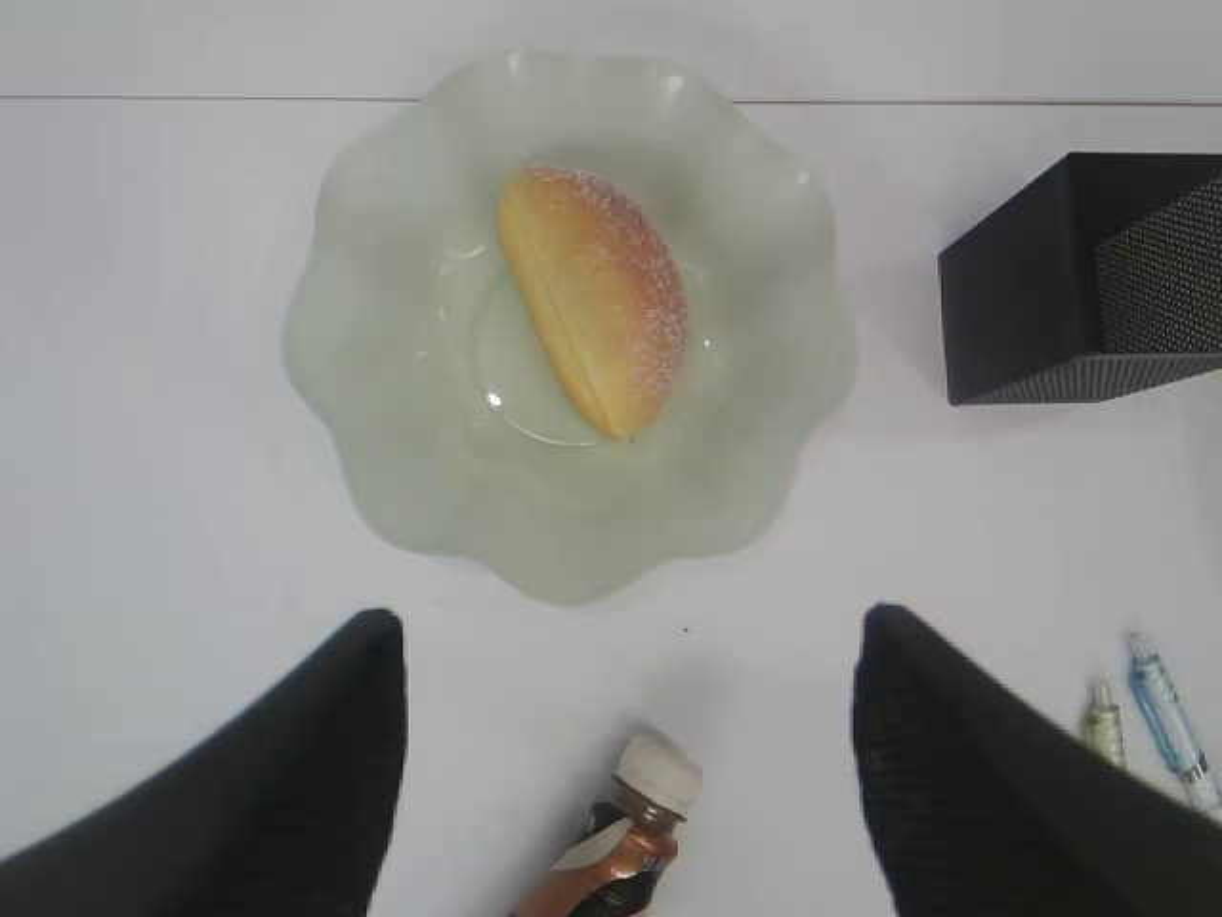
- In terms of real-world dimensions, which object is larger, the bread or the plate at pixel (382, 459)?
1. the plate
2. the bread
- 1.
- what move in the camera's directions, left/right, up/down and forward/back, gets the plate at pixel (382, 459) to where the bread at pixel (592, 297) is?
1. left by 8 centimeters, up by 6 centimeters and back by 1 centimeter
2. right by 8 centimeters, up by 6 centimeters and back by 1 centimeter
3. right by 8 centimeters, down by 6 centimeters and back by 1 centimeter
4. left by 8 centimeters, down by 6 centimeters and back by 1 centimeter
- 2.
